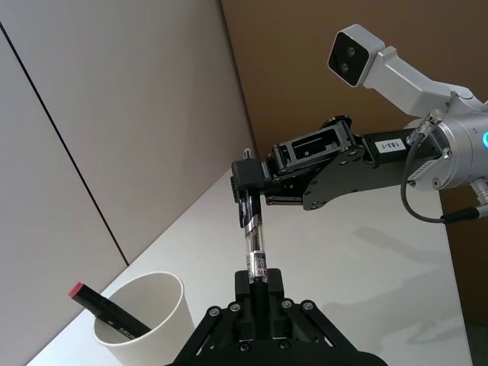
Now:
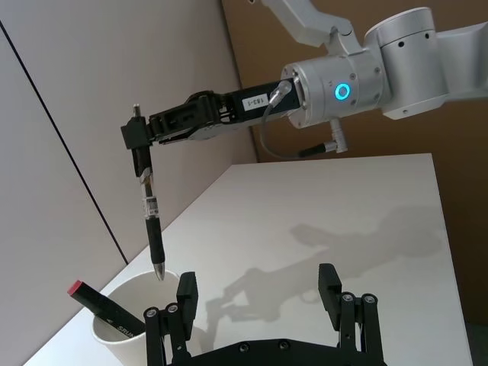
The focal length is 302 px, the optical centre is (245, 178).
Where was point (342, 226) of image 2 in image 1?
[343, 227]
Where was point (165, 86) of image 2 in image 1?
[165, 86]
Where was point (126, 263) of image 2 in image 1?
[127, 264]
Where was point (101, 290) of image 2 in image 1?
[102, 292]
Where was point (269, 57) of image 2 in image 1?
[269, 57]
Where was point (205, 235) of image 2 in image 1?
[206, 236]
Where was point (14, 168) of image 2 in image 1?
[13, 169]
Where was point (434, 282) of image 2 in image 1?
[436, 283]
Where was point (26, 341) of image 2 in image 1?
[26, 343]
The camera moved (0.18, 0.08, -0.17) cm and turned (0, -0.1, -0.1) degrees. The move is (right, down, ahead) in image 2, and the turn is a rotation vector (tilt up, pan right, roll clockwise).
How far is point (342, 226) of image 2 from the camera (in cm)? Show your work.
In image 1: (343, 227)
Lens distortion: small
With the camera's turn undone = (343, 227) rotated by (0, 0.1, 0.1) degrees = (343, 227)
Shift in x = 343 - 342 = 1 px, too small to triangulate
Depth by eye ≈ 50.8 cm
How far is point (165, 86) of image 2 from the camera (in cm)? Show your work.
In image 1: (165, 86)
Lens distortion: small
With the camera's turn undone = (165, 86) rotated by (0, 0.1, 0.1) degrees = (166, 86)
Shift in x = 166 - 165 = 1 px, too small to triangulate
Depth by eye ≈ 63.8 cm
